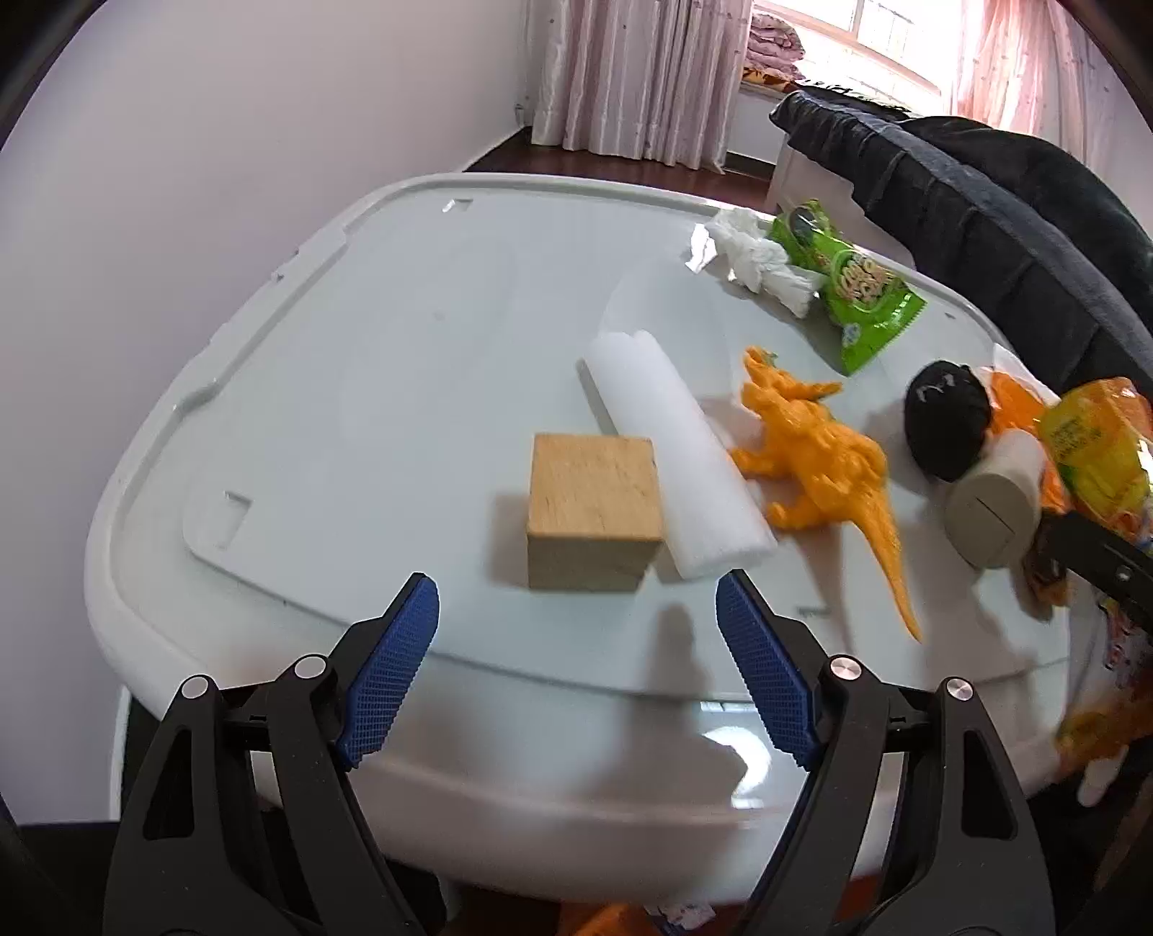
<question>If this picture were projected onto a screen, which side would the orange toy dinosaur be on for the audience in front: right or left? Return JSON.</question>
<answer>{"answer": "right"}</answer>
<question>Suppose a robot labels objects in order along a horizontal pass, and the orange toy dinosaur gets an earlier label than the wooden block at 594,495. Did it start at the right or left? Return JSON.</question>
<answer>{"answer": "right"}</answer>
